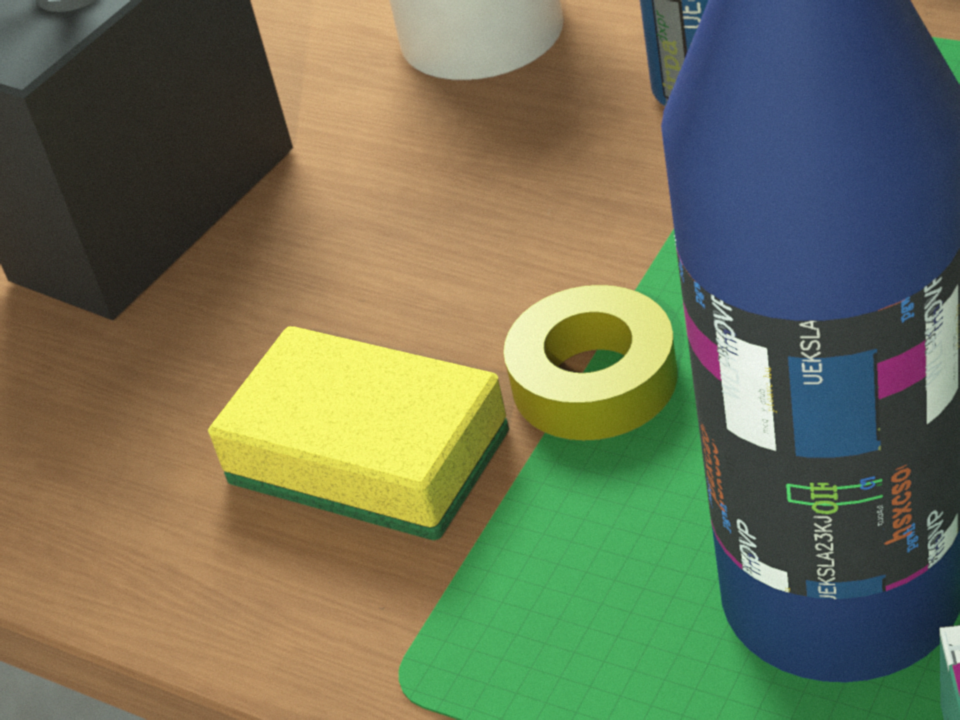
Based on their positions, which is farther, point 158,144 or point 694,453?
point 158,144

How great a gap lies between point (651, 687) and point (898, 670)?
0.246 feet

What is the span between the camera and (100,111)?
2.403 ft

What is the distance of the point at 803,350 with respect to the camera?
0.50 meters

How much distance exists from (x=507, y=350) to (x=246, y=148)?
0.590 feet

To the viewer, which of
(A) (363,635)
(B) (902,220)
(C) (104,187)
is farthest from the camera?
(C) (104,187)

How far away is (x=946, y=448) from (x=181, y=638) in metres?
0.26

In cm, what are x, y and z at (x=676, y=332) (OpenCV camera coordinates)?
(7.2, -1.0, 71.4)

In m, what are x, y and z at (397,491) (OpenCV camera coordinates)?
(-0.028, 0.044, 0.649)

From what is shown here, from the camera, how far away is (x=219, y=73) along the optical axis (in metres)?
0.78

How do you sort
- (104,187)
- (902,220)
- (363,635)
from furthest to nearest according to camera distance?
1. (104,187)
2. (363,635)
3. (902,220)

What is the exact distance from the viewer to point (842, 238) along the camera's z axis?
47.0 cm

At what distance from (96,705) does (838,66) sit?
137.4 centimetres

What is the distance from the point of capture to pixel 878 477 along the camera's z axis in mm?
529

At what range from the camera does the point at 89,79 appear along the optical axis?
28.46 inches

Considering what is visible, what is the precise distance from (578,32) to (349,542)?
30.3 cm

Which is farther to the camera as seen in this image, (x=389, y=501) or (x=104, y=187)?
(x=104, y=187)

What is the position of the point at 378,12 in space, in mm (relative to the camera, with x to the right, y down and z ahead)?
(-47, -162, 907)

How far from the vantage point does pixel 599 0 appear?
883mm

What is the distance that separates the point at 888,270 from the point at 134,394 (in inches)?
13.84

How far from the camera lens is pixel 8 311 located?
2.593 feet

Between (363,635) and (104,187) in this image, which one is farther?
(104,187)

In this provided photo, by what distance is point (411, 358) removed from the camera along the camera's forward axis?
687mm
